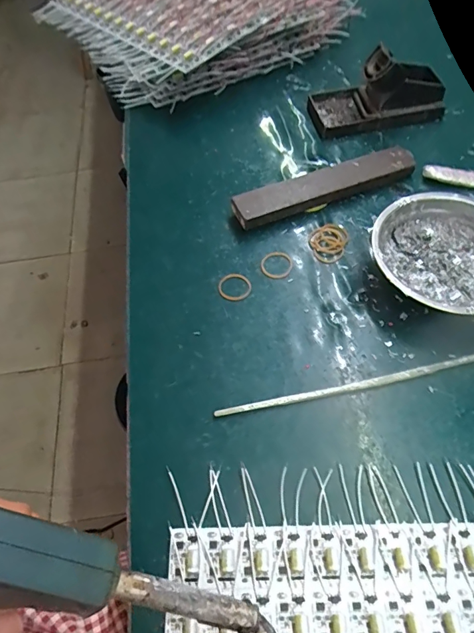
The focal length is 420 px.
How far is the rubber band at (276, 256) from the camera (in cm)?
39.5
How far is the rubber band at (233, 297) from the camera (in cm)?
38.6
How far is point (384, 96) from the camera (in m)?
0.45
